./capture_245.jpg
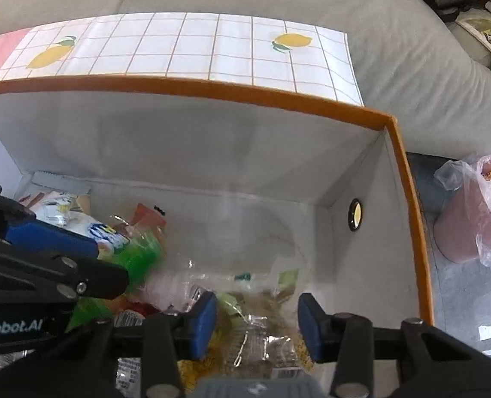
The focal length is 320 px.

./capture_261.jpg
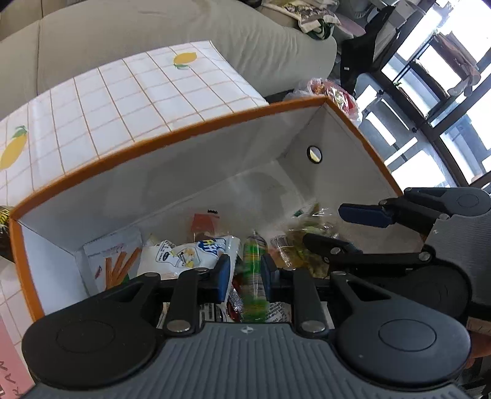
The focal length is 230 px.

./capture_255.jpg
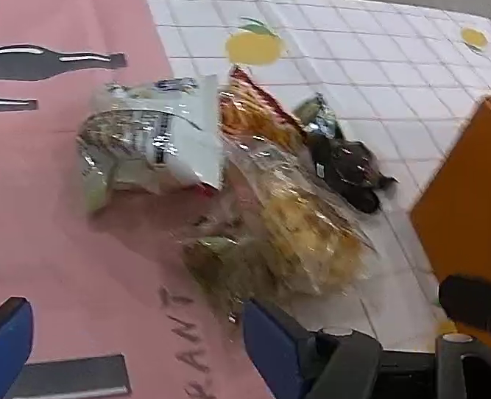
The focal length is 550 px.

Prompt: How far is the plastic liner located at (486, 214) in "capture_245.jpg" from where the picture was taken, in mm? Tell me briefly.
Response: Roughly 538 millimeters from the viewpoint.

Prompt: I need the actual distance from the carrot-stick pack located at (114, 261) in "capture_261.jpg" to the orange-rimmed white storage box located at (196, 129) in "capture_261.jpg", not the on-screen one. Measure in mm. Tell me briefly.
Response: roughly 147 millimeters

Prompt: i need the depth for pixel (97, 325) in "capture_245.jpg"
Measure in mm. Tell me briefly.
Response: Estimated at 82 millimeters.

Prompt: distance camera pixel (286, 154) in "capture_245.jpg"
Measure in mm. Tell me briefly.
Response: Maybe 218 millimeters.

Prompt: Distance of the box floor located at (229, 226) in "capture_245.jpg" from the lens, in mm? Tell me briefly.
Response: 256 millimeters.

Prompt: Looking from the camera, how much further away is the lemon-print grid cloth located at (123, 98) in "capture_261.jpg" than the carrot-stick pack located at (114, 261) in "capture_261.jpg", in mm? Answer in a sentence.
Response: The lemon-print grid cloth located at (123, 98) in "capture_261.jpg" is farther by 93 millimeters.

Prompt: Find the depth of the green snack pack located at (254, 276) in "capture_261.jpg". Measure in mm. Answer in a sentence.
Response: That's 189 millimeters.

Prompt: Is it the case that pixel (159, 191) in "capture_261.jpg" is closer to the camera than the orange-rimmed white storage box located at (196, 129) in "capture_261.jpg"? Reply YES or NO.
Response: NO

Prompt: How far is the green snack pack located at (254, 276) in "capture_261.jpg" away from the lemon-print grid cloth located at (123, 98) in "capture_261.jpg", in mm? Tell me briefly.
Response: Close to 308 millimeters.

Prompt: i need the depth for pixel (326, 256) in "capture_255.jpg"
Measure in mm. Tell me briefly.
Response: 289 millimeters or so.

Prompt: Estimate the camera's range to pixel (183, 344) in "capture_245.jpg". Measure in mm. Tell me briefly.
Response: Roughly 88 millimeters from the viewpoint.

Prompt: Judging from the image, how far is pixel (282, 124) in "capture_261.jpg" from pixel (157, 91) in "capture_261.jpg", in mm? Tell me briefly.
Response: About 218 millimeters, straight-line.

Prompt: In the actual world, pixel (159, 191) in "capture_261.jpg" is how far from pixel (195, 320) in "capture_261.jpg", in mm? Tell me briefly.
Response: About 150 millimeters apart.

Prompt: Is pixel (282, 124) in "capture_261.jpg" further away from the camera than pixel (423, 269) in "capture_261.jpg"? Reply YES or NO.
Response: YES

